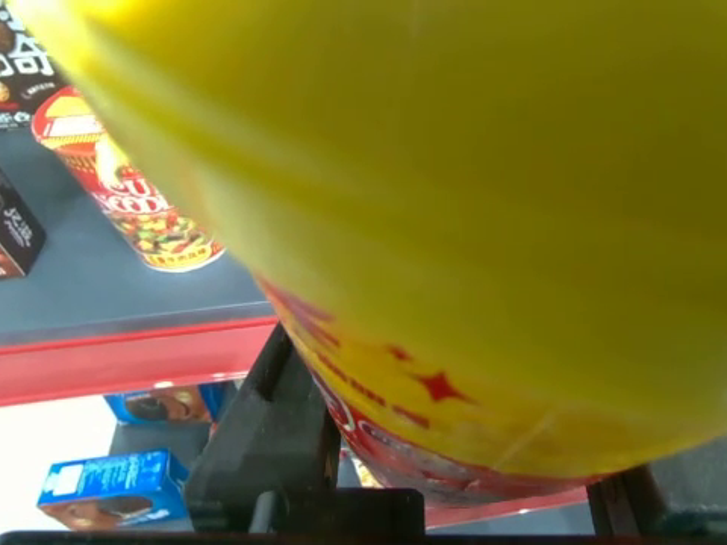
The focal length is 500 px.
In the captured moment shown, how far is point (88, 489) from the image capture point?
569mm

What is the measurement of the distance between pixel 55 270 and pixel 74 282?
21mm

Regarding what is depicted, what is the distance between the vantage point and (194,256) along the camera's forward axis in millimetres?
338

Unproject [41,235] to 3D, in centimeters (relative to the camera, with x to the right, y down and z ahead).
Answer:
(-22.0, -2.6, 36.6)

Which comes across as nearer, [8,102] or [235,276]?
[235,276]

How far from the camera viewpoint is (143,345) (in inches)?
12.65

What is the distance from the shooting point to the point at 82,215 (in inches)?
15.26

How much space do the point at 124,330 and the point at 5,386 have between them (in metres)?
0.082

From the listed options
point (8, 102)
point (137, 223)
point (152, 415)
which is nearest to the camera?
point (137, 223)

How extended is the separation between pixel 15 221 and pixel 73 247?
0.117 feet

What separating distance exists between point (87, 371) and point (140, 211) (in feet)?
0.361

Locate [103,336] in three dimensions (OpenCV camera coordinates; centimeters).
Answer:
(-15.8, 4.0, 32.1)

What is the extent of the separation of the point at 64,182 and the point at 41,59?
107mm

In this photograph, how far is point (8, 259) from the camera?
34.2 centimetres

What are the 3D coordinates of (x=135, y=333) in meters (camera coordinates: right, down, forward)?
(-0.139, 0.038, 0.321)

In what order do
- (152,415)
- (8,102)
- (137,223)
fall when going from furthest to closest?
(152,415) > (8,102) > (137,223)

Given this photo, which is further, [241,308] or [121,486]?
[121,486]

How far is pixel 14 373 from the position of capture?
1.064ft

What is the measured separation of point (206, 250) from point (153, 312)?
0.166ft

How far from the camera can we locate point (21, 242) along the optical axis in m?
0.350

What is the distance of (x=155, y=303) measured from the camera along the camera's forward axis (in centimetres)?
32.9

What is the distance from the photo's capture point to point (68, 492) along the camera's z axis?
0.571 meters

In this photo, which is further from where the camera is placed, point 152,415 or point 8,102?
point 152,415
